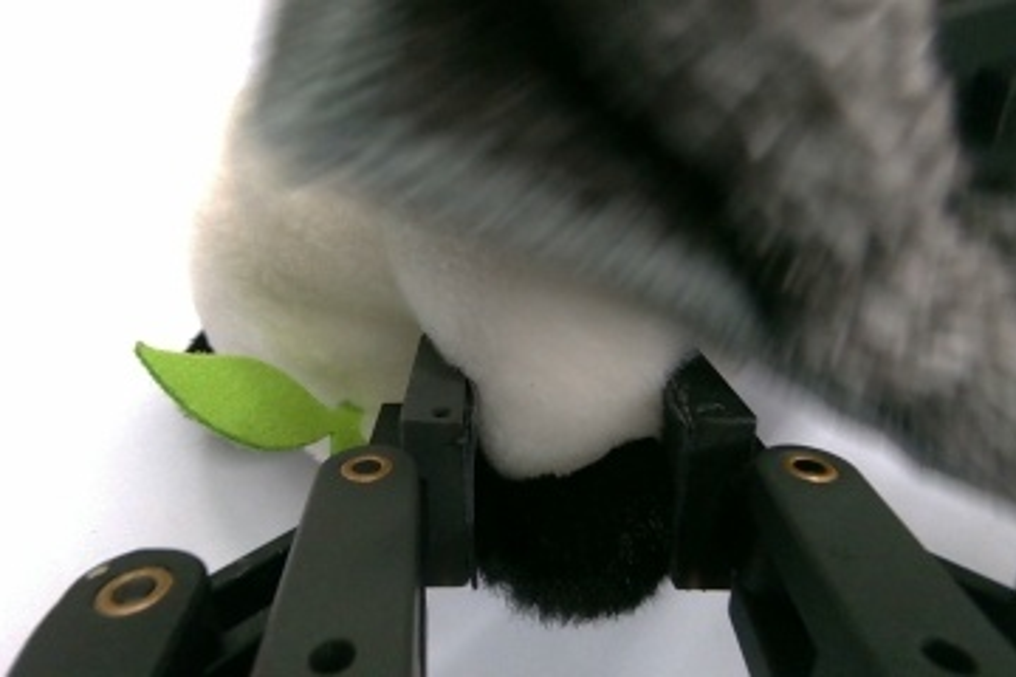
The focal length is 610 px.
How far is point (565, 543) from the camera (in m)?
0.09
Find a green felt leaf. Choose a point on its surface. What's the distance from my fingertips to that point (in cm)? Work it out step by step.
Where the fingertips would meet: at (552, 373), depth ≈ 11.2 cm
Green felt leaf: at (232, 390), depth ≈ 12.3 cm
Forward = object depth - fingertip depth = 12.3 - 11.2 = 1.1 cm
Right of the fingertips ≈ -6.3 cm
Down from the fingertips ≈ 0.4 cm
Distance = √(forward² + right² + down²) = √(1.1² + (-6.3)² + 0.4²) = 6.4 cm
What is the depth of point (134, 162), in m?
0.20
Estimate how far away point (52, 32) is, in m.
0.22
